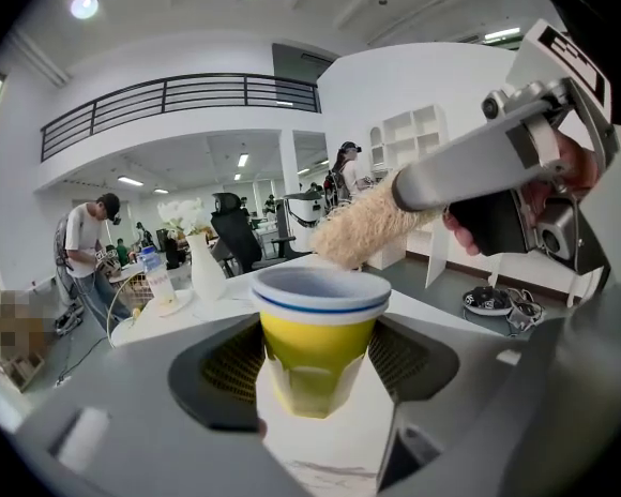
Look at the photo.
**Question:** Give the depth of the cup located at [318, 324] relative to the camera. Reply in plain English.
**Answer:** 7.3 centimetres.

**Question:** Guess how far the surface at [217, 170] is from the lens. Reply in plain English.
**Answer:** Somewhere near 420.9 centimetres.

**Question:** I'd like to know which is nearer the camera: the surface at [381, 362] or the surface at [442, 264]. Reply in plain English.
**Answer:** That's the surface at [381, 362].

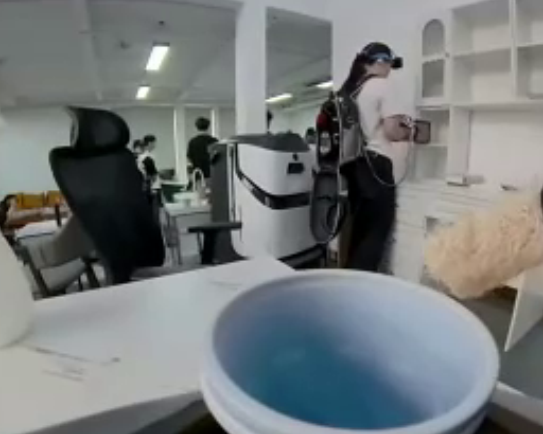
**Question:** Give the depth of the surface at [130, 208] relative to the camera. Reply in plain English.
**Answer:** 121.4 centimetres.

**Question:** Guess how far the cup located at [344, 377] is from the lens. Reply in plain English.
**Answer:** Somewhere near 9.3 centimetres.

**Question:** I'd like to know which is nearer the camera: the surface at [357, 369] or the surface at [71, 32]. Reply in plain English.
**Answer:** That's the surface at [357, 369].

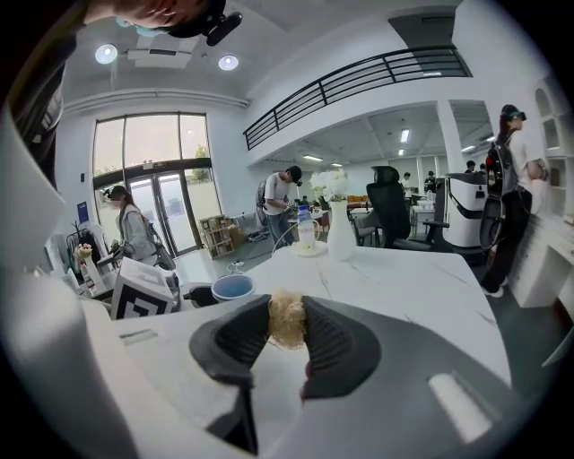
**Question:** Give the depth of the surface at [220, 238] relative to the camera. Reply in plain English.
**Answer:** 277.2 centimetres.

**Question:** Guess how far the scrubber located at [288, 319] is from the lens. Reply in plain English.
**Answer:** Somewhere near 9.1 centimetres.

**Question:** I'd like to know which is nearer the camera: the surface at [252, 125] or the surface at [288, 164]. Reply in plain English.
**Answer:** That's the surface at [252, 125].

